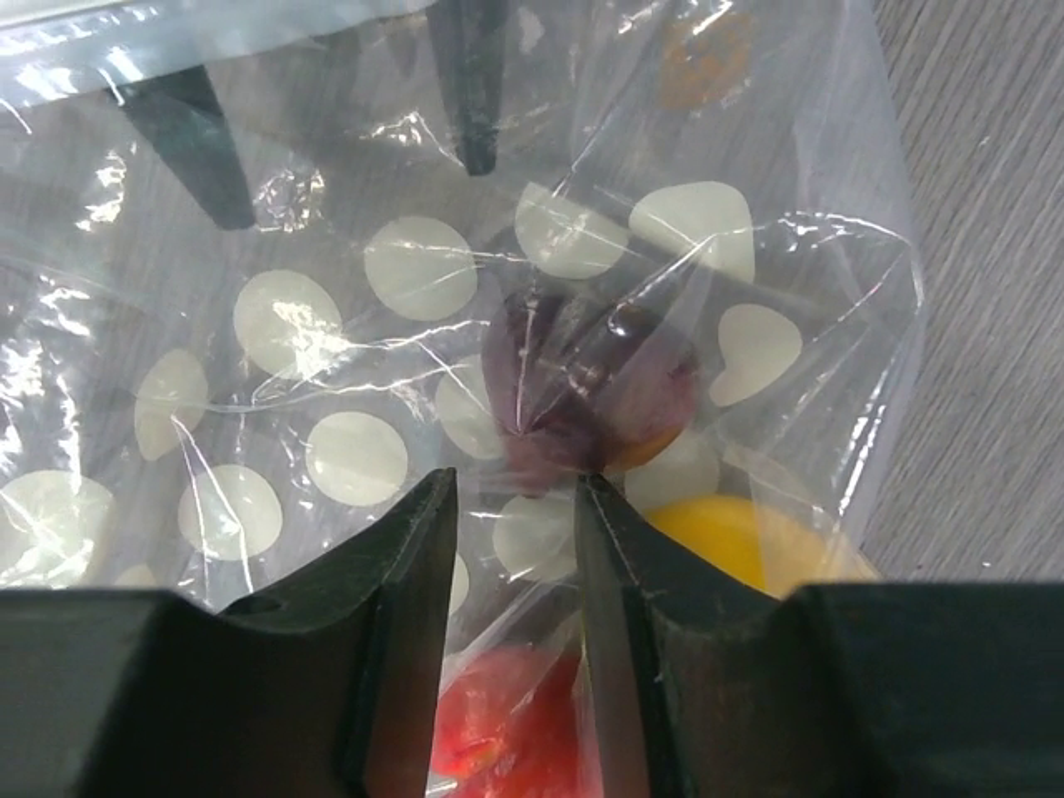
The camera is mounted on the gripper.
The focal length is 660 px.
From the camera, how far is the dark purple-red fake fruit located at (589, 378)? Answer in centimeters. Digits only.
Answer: 14.3
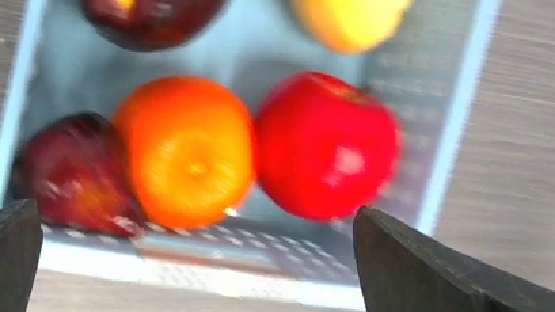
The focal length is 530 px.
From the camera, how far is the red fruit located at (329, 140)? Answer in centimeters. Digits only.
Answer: 25.6
